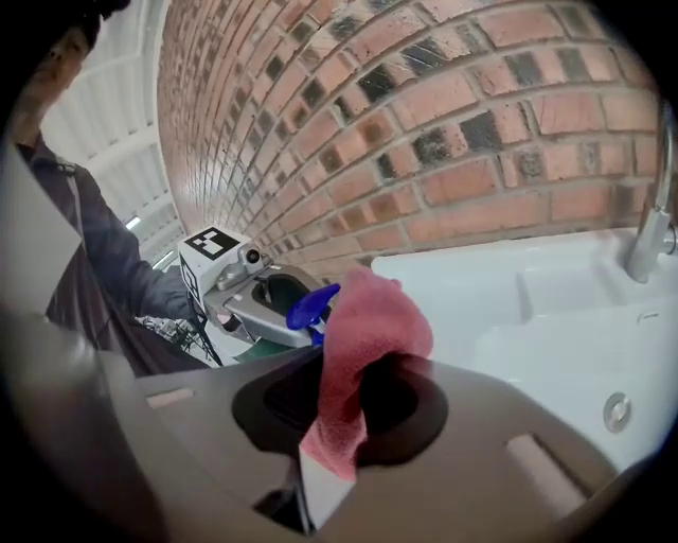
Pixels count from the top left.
> More than 1.5 inches between the camera and the bunched pink cloth @ <369, 325>?
yep
> If I'm looking through this camera, how far away is the surface at <466, 220> (inches)?
Depth: 8 inches.
> If I'm looking through this camera, how far away is the surface at <420, 155> (inches)?
Looks like 8 inches.
> How far is the surface at <242, 204> from where the picture was taken (inches)?
The camera is 23 inches from the surface at <242, 204>.
> Which object has the greater depth, the surface at <468, 358> or the surface at <385, 196>?
The surface at <385, 196> lies farther out.
> From this vantage point, how far off is the surface at <373, 157> (inches)?
Roughly 9 inches from the viewpoint.
